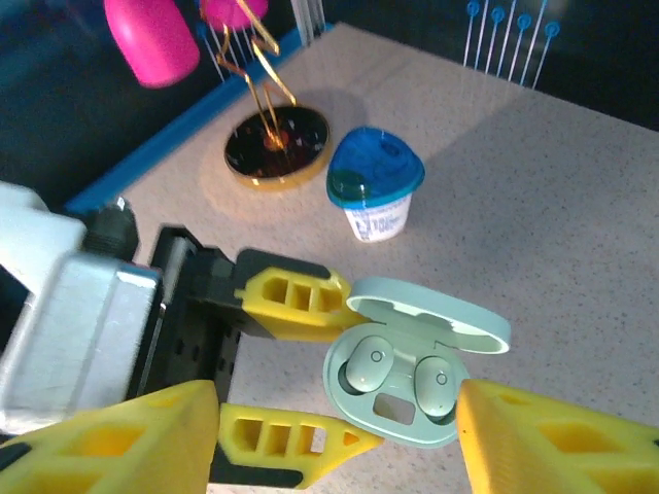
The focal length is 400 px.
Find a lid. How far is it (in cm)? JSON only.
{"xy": [376, 169], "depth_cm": 40.4}
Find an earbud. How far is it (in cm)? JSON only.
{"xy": [436, 390], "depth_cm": 14.7}
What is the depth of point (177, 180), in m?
0.59
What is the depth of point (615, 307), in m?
0.39
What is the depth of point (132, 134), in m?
0.64
